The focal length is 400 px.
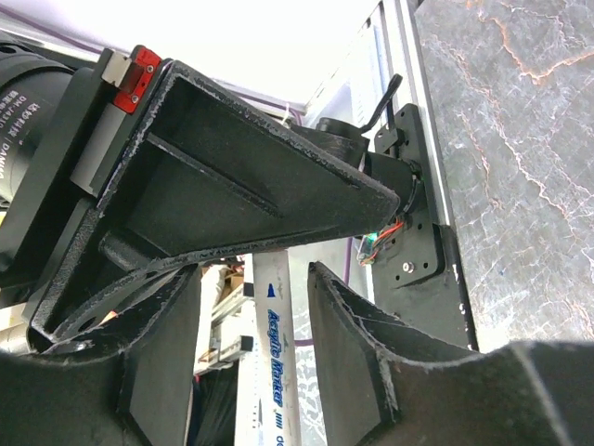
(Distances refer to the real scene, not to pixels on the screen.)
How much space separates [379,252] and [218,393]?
666mm

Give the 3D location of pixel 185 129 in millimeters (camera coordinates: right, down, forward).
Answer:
(-35, -29, 123)

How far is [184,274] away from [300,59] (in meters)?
0.60

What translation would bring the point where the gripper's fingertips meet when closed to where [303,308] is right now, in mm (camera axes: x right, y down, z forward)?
(25, 113, 463)

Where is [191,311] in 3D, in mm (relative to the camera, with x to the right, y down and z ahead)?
(-29, 24, 107)

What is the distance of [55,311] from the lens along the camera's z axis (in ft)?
0.41

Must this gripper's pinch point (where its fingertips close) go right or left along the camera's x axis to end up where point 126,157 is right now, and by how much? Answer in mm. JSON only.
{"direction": "left", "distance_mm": 36}

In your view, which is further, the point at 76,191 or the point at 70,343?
the point at 76,191

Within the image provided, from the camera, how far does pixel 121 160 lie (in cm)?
11.9

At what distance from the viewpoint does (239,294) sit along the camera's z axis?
84.1cm

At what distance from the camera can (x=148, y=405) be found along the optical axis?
0.07 metres

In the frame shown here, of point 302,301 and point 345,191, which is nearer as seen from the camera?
point 345,191

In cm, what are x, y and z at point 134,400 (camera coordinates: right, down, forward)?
(-2.4, 2.6, 5.7)

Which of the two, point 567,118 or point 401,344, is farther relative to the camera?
point 567,118

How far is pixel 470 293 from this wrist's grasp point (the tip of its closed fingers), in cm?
25.6

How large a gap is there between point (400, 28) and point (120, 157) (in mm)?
494

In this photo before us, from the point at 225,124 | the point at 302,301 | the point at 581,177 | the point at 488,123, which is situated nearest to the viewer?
the point at 225,124

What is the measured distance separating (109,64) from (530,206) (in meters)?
0.30

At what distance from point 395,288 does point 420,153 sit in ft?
0.46

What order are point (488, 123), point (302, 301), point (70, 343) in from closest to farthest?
point (70, 343), point (488, 123), point (302, 301)

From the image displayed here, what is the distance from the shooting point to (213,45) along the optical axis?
620 millimetres

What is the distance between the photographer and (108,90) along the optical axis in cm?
11.6

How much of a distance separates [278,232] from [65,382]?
8.9 centimetres

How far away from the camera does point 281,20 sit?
0.59 m

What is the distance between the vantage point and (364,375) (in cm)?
6.2

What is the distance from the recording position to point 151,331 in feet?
0.26

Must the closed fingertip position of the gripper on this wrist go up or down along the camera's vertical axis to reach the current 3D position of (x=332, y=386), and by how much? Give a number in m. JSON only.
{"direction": "down", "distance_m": 0.018}
